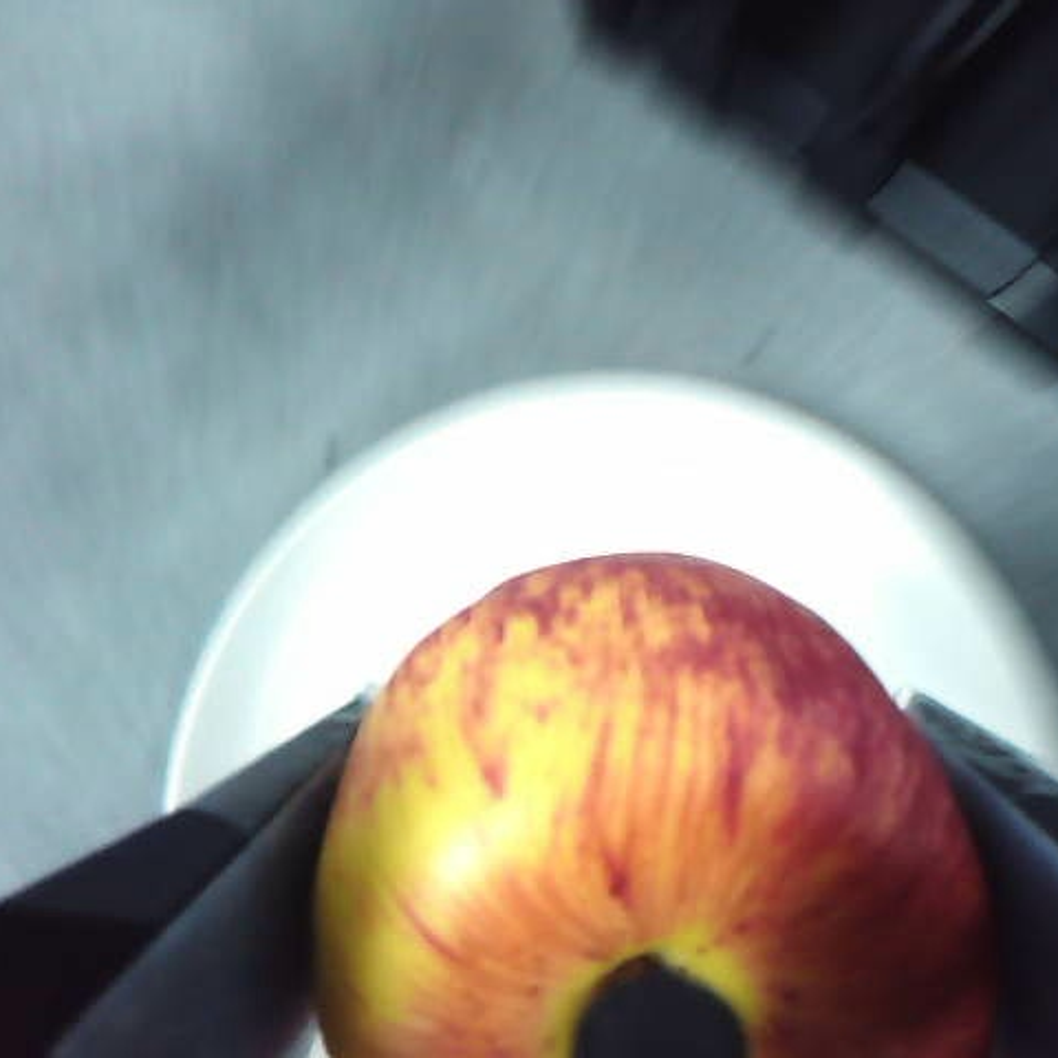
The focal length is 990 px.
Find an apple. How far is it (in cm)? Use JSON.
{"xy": [633, 765], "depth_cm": 8.2}
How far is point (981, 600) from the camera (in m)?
0.224
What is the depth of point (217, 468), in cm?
28.0
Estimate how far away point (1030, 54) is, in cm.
26.4
